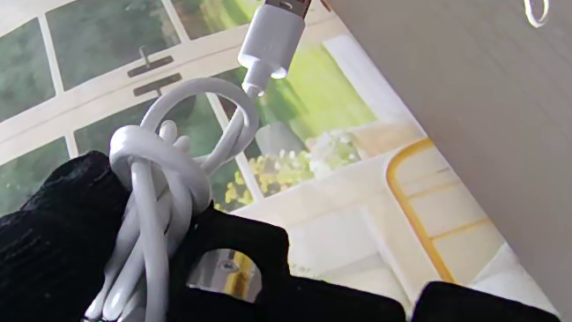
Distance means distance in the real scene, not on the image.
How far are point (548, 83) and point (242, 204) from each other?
1.016 ft

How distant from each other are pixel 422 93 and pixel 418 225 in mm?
141

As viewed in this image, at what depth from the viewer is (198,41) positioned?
0.67 meters

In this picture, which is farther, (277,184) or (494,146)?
(277,184)

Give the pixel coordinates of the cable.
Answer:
(156, 198)

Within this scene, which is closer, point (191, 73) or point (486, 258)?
point (486, 258)

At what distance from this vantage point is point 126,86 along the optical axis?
630 millimetres

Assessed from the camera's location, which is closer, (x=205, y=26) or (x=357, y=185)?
(x=357, y=185)

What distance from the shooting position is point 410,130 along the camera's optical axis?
1.966 ft

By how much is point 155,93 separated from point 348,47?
10.20 inches

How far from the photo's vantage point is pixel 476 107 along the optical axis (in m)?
0.48

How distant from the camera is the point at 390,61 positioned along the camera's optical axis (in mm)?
609

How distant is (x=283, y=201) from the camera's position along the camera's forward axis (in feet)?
1.85

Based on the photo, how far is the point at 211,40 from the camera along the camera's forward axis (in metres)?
0.67

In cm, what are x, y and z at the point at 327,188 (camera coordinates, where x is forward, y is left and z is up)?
(56.9, -4.3, -3.1)

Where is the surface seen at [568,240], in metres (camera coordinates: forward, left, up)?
(0.435, -0.214, -0.063)

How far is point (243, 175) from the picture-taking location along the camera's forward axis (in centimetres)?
58.1

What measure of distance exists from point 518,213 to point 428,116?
0.14m
